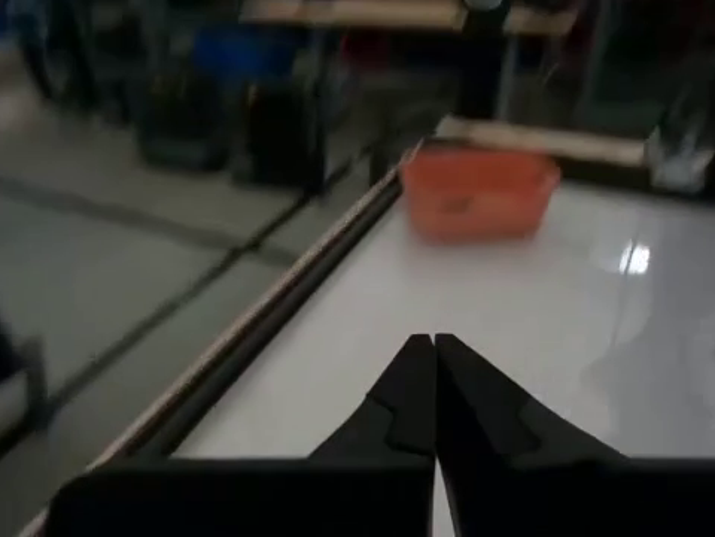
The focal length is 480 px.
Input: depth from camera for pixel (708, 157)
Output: The camera is 1.8 feet from pixel (708, 157).
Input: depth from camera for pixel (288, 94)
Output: The camera is 7.4 feet from pixel (288, 94).
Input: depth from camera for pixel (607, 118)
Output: The camera is 8.3 feet from pixel (607, 118).
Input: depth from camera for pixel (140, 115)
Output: The camera is 9.1 feet from pixel (140, 115).
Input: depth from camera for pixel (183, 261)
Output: The camera is 6.6 feet from pixel (183, 261).
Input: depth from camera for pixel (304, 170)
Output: The camera is 8.1 feet from pixel (304, 170).
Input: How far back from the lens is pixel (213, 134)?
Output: I'd estimate 8.8 feet.
